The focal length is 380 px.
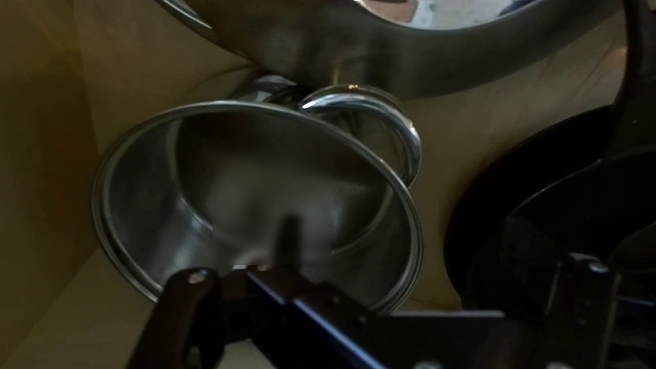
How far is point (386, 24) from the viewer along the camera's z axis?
0.559 feet

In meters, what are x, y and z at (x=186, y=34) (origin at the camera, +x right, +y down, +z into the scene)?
(-0.099, -0.105, 0.259)

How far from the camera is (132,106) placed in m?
0.299

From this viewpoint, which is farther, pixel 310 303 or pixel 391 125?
pixel 391 125

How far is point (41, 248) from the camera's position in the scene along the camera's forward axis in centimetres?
29.3

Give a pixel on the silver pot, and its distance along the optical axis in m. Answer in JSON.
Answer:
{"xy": [246, 185], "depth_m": 0.328}

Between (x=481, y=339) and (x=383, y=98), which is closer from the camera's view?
(x=481, y=339)

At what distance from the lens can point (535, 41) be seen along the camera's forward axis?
18.7 centimetres

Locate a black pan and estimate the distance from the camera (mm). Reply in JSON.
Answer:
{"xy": [487, 246], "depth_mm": 286}

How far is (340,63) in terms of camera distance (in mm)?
203

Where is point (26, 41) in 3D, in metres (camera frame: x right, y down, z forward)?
(-0.187, -0.089, 0.231)

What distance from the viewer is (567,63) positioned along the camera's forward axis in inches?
9.99

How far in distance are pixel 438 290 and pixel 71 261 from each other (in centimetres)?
35.3

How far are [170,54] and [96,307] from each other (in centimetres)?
22.4

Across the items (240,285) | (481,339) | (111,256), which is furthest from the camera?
(111,256)

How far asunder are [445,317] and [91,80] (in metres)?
0.307

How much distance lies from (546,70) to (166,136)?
0.279 m

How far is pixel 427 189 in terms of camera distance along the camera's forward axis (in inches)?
12.66

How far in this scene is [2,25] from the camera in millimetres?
214
